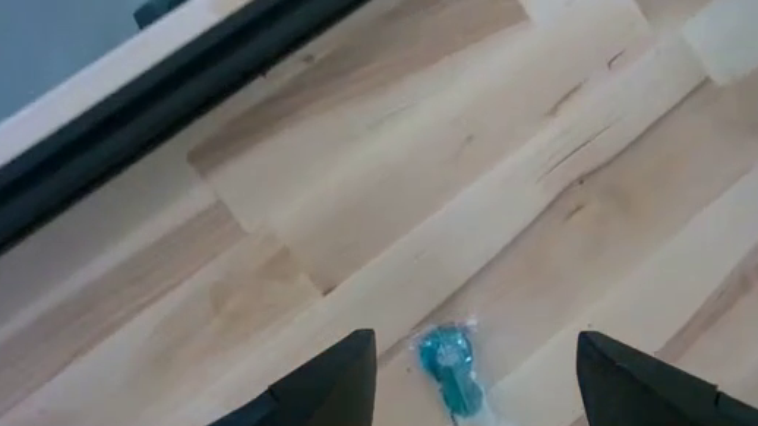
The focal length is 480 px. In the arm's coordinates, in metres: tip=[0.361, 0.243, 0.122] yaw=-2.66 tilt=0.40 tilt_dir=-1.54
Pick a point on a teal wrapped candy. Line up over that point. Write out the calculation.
Teal wrapped candy: pixel (449, 379)
Going straight down, the gripper lands at: (413, 309)
Error right in the image: about 0.017 m
Error up in the image: about -0.034 m
Image right, in the arm's axes = (cos(yaw), sin(yaw)) = (cos(-2.66), sin(-2.66)) = (-0.886, -0.463)
Image up, in the arm's axes = (-sin(yaw), cos(yaw)) = (0.463, -0.886)
Move = error right * image right + error up * image up = 0.017 * (-0.886, -0.463) + (-0.034) * (0.463, -0.886) = (-0.031, 0.022) m
Target = tip + move = (0.361, 0.243) + (-0.031, 0.022) = (0.330, 0.265) m
Length of the move = sqrt((-0.031)^2 + 0.022^2) = 0.038 m
Already lined up (within 0.02 m)? 0.038 >= 0.02, so no
